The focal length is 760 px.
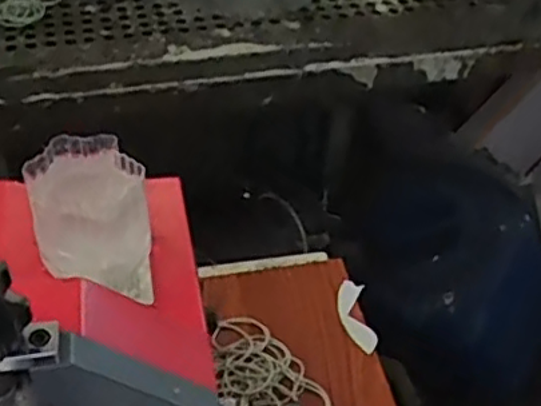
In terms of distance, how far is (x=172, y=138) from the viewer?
119.0 centimetres

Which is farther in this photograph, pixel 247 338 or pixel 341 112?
pixel 341 112

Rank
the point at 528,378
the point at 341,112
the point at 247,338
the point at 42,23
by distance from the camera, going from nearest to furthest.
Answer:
1. the point at 247,338
2. the point at 42,23
3. the point at 341,112
4. the point at 528,378

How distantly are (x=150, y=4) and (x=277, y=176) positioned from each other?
435 millimetres

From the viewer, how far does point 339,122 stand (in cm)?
127.5

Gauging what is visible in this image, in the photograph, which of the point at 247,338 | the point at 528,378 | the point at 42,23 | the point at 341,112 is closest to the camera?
the point at 247,338

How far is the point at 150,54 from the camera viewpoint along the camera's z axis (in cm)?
89.0

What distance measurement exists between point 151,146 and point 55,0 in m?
0.29

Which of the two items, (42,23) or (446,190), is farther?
(446,190)

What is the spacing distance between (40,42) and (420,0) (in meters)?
0.48

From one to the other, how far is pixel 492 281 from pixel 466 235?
0.308 ft

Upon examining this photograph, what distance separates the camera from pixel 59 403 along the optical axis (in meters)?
0.41

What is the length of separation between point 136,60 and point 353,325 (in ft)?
1.31

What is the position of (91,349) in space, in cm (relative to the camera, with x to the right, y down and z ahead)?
(-9.0, 7.4, 38.2)

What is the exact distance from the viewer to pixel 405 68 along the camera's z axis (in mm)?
907

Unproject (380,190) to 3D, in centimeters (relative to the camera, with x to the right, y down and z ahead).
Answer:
(19.4, -2.2, 135.3)

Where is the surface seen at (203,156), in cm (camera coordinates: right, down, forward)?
(-10.8, -7.5, 123.3)

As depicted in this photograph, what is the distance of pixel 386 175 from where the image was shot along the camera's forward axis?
1323mm

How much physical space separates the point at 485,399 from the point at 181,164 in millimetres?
731

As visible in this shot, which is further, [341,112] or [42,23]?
[341,112]

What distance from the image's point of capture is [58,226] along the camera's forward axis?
1.566 feet

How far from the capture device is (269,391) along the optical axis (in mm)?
661

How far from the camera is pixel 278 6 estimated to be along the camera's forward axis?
3.132 feet
